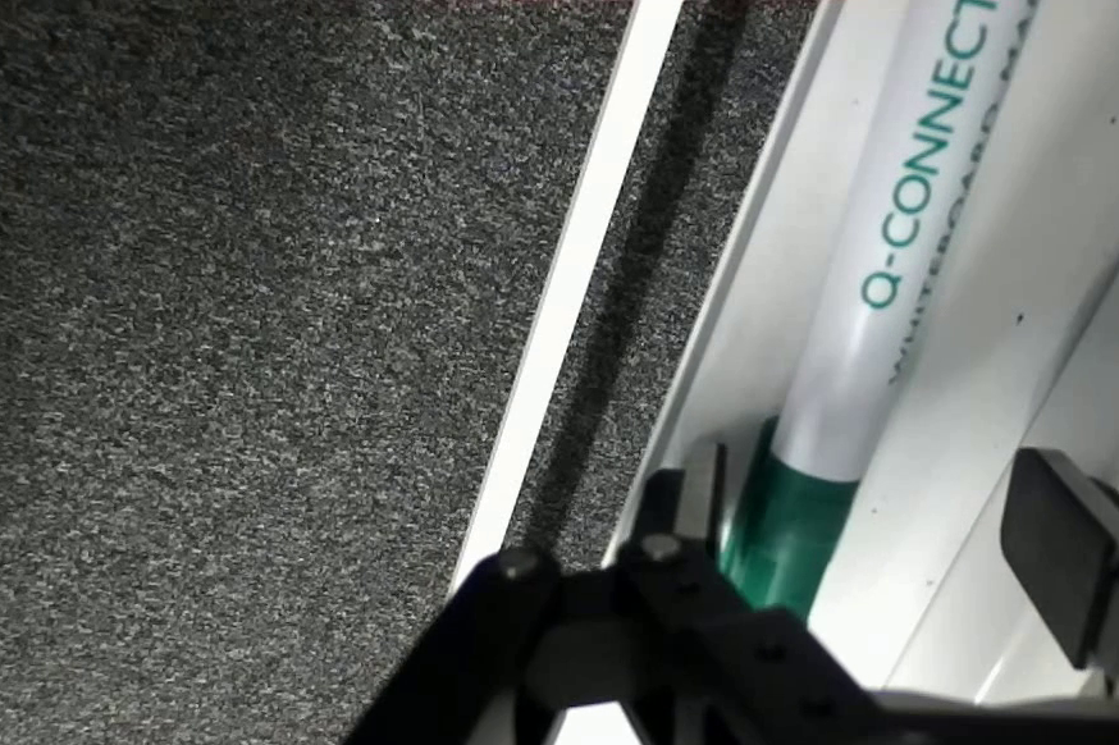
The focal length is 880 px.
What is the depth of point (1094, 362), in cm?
16.4
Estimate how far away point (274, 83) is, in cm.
69.0
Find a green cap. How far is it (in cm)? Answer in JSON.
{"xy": [791, 515], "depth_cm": 16.5}
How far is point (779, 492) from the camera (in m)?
0.164
